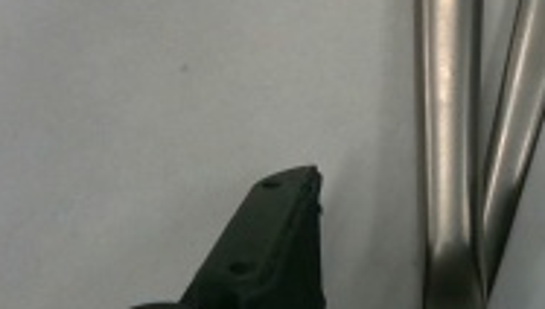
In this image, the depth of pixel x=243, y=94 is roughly 4.8 inches.
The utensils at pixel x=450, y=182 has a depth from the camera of 4.3 inches.
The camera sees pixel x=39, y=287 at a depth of 4.8 inches.
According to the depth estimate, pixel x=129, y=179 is 4.8 inches from the camera.
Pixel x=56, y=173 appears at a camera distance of 4.9 inches.
